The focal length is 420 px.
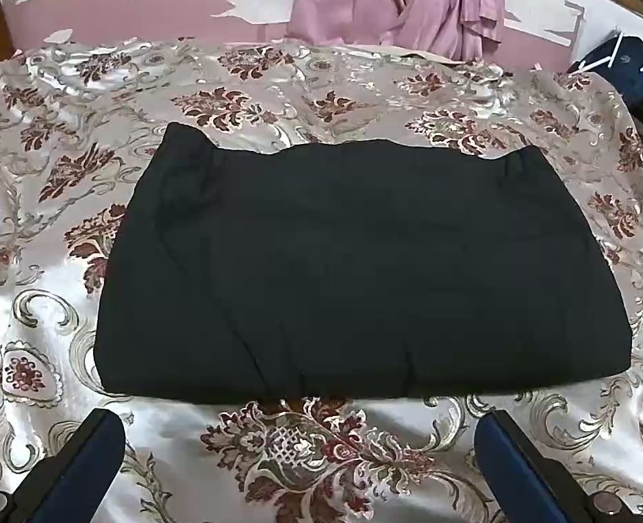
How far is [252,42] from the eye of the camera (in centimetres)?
129.7

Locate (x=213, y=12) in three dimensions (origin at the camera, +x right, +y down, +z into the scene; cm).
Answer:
(-35.0, -84.7, 121.2)

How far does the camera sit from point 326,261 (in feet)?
1.147

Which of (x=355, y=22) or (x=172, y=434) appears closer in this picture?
(x=172, y=434)

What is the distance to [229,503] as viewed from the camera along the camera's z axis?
301mm

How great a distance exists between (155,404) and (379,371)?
0.201m

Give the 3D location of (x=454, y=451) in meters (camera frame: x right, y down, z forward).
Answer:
(0.125, 0.172, 0.346)

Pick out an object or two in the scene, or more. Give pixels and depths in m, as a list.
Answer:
- bed (307, 509): 0.298 m
- black garment (361, 269): 0.351 m

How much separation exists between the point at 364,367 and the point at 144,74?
1015mm

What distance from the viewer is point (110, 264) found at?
32.9 cm

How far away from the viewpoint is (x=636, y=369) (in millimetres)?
488

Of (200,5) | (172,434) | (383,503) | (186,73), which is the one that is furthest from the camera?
(200,5)

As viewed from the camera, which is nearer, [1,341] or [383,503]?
[383,503]

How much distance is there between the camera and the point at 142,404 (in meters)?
0.345

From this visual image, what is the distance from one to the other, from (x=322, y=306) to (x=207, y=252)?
0.342 ft

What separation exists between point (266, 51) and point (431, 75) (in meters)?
0.459

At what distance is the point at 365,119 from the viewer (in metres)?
0.784

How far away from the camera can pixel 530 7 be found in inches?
46.03
